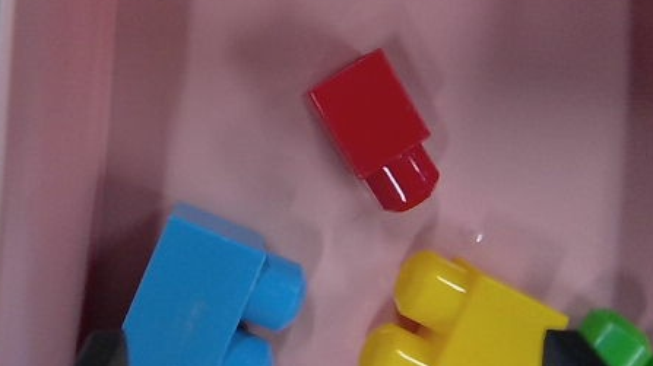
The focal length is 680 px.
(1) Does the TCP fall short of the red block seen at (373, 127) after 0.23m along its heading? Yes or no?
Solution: No
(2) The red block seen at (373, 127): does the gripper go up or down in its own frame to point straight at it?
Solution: Up
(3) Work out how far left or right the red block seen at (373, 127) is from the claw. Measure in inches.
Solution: 0.8in right
